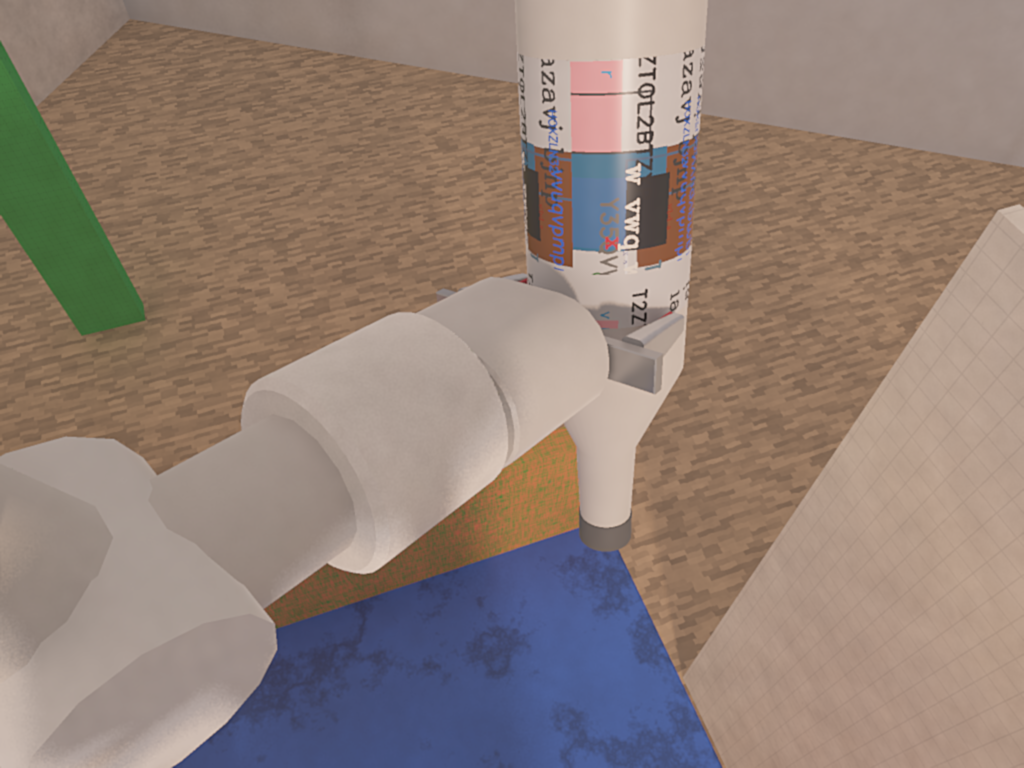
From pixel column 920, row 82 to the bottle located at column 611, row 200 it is 256.5 cm.
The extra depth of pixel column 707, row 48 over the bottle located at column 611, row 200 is 217.2 cm.
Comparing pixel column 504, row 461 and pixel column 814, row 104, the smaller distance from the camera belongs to pixel column 504, row 461.
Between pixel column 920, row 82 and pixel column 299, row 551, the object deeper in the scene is pixel column 920, row 82.
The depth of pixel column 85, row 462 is 20.7 cm.
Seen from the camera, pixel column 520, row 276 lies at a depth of 38.4 cm.
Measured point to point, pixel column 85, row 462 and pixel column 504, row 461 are 13.4 cm apart.
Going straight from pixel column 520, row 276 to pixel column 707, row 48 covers 241.6 cm.
